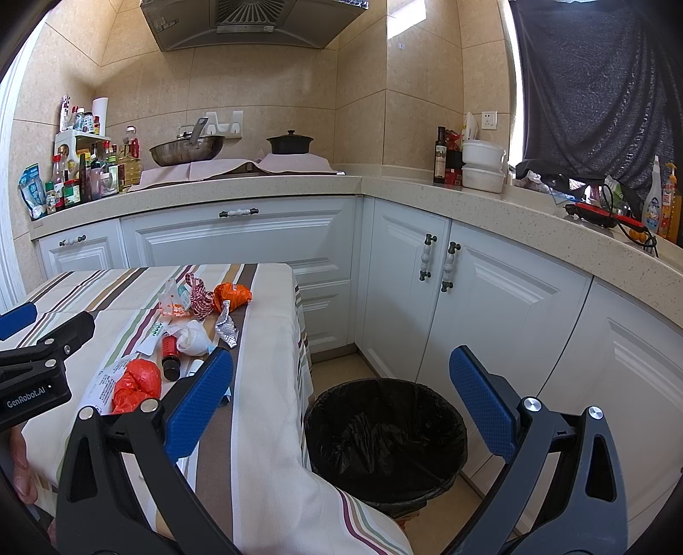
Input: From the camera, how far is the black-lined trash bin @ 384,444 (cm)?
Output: 45.2
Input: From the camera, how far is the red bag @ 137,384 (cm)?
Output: 17.3
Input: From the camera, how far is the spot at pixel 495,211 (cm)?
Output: 40.7
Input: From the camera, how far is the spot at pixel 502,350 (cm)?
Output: 45.3
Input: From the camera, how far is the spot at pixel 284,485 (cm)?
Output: 14.6
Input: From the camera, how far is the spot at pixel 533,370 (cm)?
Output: 38.0
